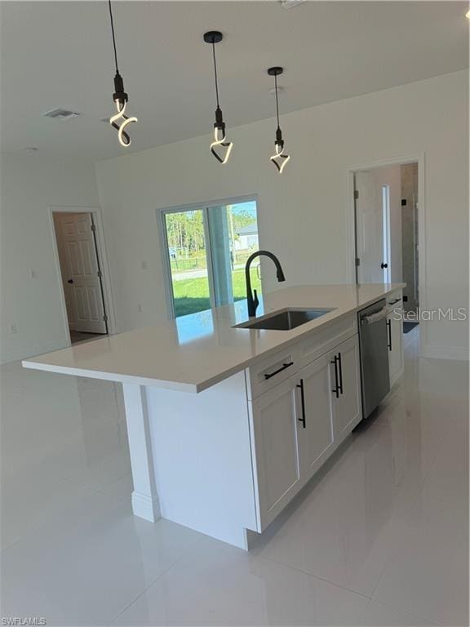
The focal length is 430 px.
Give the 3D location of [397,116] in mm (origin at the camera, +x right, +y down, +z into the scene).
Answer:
(1649, -1997, 4348)

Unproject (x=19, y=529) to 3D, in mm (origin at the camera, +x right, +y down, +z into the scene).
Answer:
(-1083, 1083, 2152)

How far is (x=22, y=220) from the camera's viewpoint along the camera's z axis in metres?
5.93

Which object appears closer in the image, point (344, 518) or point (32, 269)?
point (344, 518)

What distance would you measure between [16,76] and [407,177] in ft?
17.1

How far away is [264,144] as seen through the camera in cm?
519

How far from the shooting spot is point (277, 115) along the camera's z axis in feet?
15.1

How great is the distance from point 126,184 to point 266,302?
4408 mm

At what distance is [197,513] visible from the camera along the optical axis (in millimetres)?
2018

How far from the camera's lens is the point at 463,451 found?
8.40ft

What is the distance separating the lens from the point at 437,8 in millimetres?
2828

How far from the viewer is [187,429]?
6.37 feet

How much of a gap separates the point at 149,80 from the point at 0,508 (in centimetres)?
336

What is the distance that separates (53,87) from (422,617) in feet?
14.0

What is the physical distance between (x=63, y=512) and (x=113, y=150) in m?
5.22

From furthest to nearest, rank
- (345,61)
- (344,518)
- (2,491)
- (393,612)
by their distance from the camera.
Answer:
1. (345,61)
2. (2,491)
3. (344,518)
4. (393,612)

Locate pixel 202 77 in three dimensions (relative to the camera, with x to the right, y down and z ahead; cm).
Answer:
(-28, -201, 366)

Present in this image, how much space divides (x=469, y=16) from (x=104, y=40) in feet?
8.15

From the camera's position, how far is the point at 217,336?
7.01 feet

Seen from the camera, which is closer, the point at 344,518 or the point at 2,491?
the point at 344,518

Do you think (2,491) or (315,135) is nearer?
(2,491)

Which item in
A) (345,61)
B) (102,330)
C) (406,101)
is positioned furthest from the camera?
(102,330)

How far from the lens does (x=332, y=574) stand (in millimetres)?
1712
